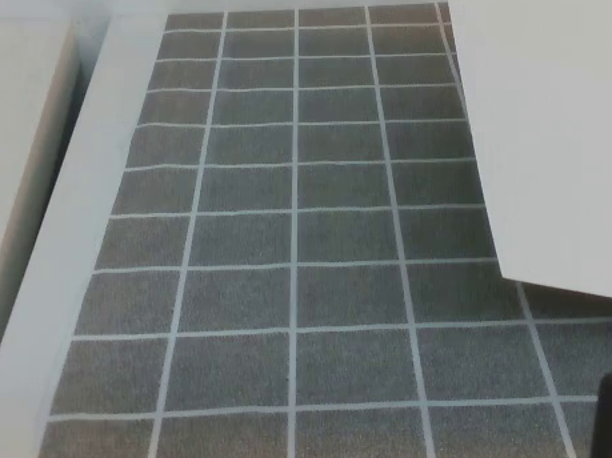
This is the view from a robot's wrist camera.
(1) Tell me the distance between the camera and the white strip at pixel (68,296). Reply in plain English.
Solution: Maybe 34.8 centimetres.
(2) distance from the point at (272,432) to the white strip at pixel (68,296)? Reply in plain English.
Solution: Straight line: 11.5 centimetres.
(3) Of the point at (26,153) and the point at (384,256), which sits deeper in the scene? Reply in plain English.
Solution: The point at (26,153), I'd say.
